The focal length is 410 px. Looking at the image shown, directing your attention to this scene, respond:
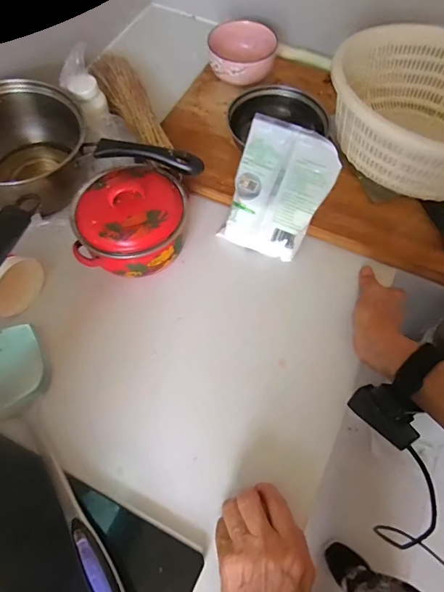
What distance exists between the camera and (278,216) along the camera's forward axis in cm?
51.4

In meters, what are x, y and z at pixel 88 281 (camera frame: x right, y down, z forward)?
(-0.178, -0.019, 0.549)

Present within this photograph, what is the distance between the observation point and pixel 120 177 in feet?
1.604

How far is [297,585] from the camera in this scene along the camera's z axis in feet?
1.129

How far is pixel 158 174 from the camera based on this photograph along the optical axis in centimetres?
50.5

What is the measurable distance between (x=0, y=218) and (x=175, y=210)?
19.4cm

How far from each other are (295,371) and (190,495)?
17.7 cm

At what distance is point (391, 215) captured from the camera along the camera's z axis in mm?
554

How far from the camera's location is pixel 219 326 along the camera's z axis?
500 mm

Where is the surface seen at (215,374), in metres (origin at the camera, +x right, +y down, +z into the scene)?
(-0.008, 0.091, 0.475)

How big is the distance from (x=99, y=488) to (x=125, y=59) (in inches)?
26.29

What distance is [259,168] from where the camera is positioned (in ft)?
1.716

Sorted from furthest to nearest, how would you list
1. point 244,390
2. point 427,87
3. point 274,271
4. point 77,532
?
1. point 427,87
2. point 274,271
3. point 244,390
4. point 77,532

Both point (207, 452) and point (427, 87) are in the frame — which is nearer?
point (207, 452)

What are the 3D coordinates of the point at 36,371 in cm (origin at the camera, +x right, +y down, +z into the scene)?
(-21.0, 8.6, 46.5)

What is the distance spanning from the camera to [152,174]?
0.501 meters

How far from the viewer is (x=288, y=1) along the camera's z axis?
0.763m

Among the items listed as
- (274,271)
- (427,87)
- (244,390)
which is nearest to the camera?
(244,390)

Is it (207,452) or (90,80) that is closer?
(207,452)

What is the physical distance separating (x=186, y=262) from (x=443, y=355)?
101.3cm

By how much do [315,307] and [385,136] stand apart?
8.52 inches

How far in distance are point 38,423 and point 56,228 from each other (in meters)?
0.258

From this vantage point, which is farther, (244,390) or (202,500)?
(244,390)
